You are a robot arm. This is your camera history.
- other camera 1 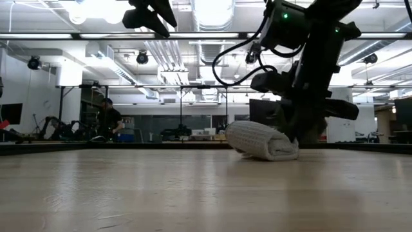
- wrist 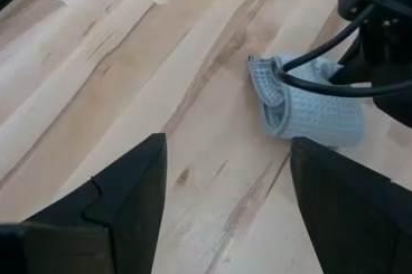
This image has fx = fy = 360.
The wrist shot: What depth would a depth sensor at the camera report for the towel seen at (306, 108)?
Maybe 365mm.
